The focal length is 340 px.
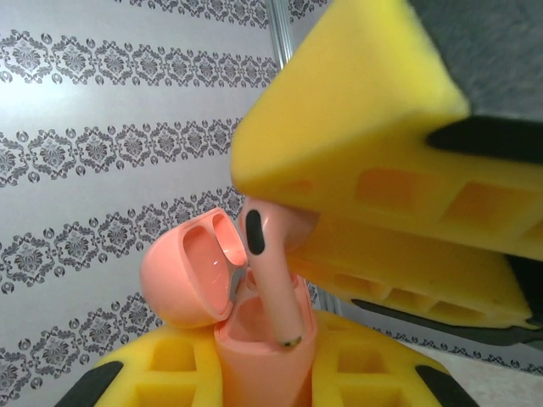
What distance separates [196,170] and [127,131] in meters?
0.140

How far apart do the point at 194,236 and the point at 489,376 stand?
2.114ft

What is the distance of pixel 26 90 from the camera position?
0.451m

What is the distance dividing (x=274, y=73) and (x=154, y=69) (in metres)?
0.304

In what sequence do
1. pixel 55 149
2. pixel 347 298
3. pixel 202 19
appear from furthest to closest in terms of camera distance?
pixel 202 19 → pixel 55 149 → pixel 347 298

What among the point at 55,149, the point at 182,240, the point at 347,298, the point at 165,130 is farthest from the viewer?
the point at 165,130

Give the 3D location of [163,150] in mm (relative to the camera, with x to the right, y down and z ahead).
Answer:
(-180, -98, 585)

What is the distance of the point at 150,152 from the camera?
569 mm

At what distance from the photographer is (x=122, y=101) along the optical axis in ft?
1.771

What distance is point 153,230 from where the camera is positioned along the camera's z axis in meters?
0.566

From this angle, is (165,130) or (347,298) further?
(165,130)

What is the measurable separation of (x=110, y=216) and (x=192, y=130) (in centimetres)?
21.9

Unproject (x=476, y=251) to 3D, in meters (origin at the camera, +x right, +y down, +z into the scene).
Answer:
(0.045, 0.010, 0.071)

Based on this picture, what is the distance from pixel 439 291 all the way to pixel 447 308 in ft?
0.047

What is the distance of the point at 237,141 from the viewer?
0.063 meters

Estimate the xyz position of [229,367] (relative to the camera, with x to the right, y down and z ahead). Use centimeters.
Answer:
(-0.7, 3.0, 6.2)

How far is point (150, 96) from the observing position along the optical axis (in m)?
0.574

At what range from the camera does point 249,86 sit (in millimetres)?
732

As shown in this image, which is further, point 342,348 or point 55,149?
point 55,149

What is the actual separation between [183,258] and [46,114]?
0.519m

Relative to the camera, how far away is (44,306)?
45.2cm

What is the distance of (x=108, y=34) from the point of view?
0.530 meters

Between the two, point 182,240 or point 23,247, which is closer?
point 182,240
